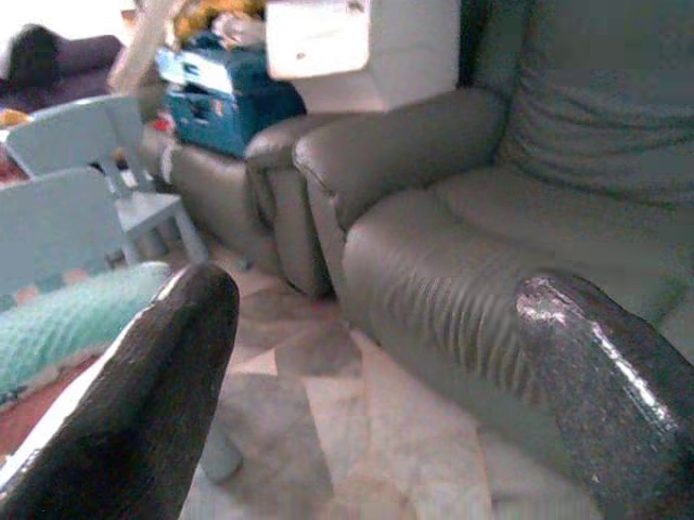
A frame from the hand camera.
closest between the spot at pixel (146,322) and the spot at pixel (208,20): The spot at pixel (146,322)
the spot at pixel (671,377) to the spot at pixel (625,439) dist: 0.011 metres
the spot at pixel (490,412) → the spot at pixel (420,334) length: 0.214 metres
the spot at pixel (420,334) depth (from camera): 0.833 metres
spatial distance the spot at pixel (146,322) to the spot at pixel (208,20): 1.620 metres
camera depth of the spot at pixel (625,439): 0.064 metres
